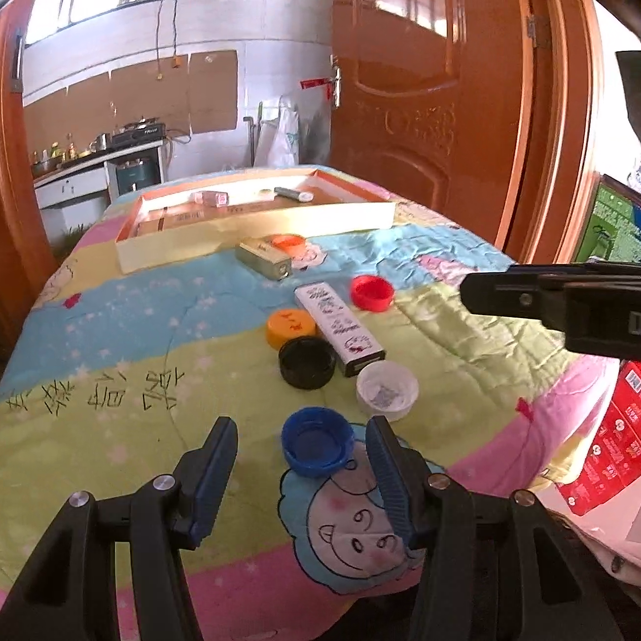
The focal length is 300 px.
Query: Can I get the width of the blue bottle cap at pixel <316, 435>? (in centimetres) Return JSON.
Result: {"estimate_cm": 3.0}
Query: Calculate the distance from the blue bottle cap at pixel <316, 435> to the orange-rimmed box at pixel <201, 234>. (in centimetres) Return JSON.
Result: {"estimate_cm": 21.4}
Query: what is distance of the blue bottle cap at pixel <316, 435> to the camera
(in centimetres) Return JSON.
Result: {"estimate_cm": 12.9}
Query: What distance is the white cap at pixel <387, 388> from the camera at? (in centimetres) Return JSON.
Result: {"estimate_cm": 15.2}
